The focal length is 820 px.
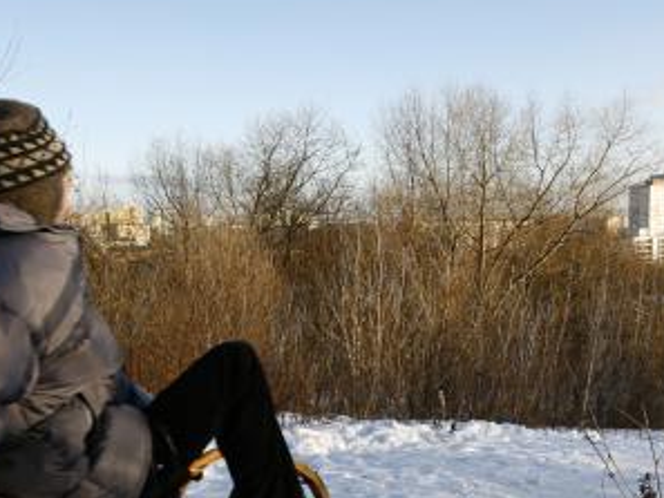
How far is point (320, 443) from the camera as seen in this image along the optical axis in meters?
6.60

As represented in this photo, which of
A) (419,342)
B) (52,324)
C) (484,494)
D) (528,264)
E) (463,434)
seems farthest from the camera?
(528,264)

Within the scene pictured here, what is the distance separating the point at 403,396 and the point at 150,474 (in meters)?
8.42

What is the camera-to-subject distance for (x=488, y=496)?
5014 mm

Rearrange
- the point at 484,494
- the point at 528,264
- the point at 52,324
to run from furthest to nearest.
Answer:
1. the point at 528,264
2. the point at 484,494
3. the point at 52,324

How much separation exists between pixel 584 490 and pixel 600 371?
26.2 feet

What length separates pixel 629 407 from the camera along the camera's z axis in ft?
44.8

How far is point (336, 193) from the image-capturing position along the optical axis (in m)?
26.6

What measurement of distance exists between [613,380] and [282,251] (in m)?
12.7

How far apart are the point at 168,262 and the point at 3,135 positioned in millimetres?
9410

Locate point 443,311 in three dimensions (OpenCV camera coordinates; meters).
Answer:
(1.61, 0.93, 11.78)

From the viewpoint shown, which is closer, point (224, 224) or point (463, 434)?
point (463, 434)

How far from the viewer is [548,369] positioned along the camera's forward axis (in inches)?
445

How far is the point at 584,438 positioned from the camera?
7369 millimetres

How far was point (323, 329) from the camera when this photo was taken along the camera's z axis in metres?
11.5

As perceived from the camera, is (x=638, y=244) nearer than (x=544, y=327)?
No

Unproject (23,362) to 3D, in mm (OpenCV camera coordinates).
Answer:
(-754, 283, 1992)

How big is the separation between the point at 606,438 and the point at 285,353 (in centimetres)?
432

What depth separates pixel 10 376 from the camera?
6.42 ft

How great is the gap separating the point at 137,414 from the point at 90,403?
0.16m

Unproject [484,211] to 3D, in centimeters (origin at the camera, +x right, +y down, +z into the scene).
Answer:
(399, -95, 2154)

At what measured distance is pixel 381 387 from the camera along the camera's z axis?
35.3ft

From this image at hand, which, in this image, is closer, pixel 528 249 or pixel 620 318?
pixel 620 318
